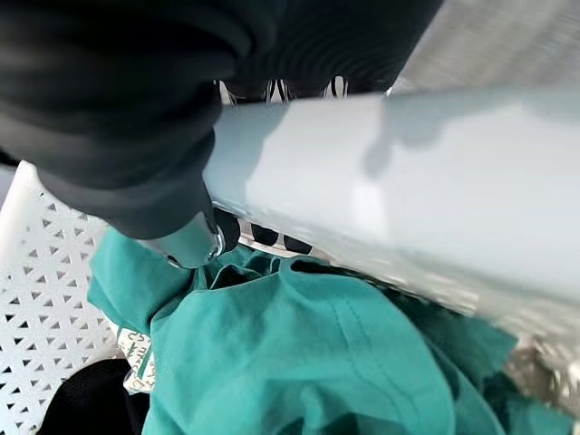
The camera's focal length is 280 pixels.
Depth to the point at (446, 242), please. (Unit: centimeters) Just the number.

6.1

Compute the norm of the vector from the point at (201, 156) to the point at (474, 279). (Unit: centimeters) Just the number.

7.3

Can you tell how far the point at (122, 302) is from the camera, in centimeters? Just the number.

13.6

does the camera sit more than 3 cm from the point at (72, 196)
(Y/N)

Y

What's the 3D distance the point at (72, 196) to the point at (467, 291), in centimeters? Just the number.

10.1

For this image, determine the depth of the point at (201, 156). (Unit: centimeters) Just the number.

7.4

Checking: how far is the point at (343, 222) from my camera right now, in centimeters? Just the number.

7.1

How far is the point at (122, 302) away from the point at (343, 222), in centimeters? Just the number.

11.8

